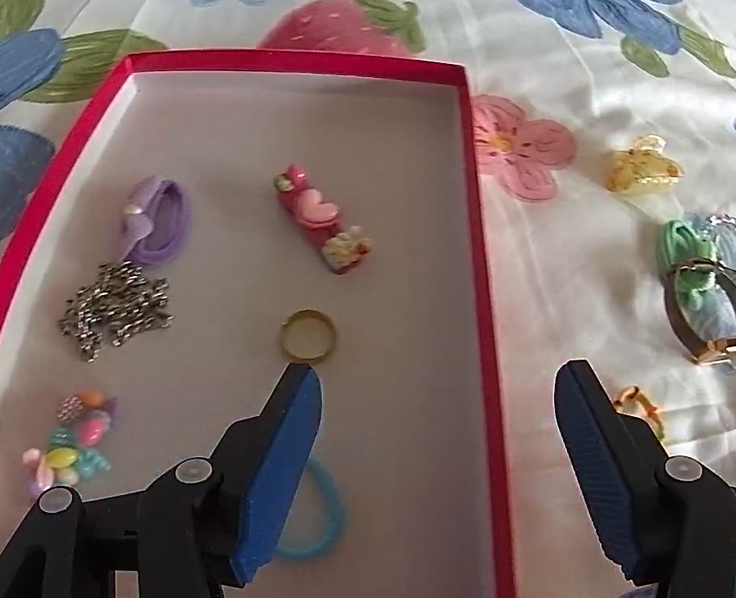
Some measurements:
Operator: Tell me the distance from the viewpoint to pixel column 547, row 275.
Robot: Around 9.2 inches.
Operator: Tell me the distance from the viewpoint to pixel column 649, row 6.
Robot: Around 15.5 inches.
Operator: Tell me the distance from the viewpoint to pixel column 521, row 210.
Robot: Around 10.0 inches.
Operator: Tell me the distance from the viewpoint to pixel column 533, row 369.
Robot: Around 8.2 inches.
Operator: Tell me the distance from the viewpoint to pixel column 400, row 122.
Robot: Around 10.6 inches.
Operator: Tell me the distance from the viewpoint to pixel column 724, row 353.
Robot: Around 8.3 inches.
